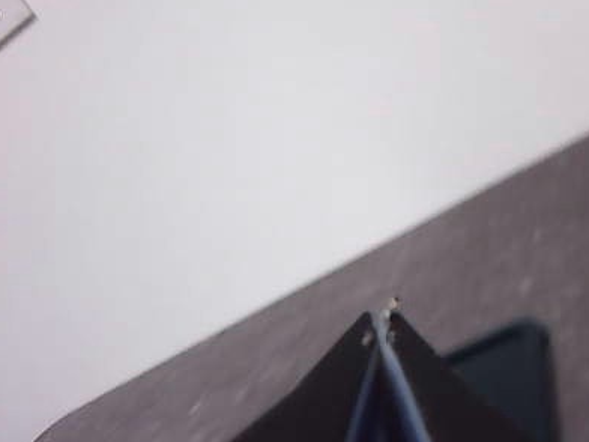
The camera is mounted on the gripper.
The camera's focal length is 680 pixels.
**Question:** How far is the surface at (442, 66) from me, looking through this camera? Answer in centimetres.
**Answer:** Approx. 74.8 centimetres

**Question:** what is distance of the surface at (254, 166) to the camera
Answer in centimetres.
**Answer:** Approx. 86.2 centimetres

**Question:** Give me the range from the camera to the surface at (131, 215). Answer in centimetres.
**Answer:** Approx. 94.1 centimetres

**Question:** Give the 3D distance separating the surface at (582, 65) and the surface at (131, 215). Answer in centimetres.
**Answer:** Approx. 60.1 centimetres

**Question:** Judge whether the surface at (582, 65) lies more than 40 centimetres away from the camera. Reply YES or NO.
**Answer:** YES

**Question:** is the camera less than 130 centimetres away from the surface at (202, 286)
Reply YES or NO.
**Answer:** YES

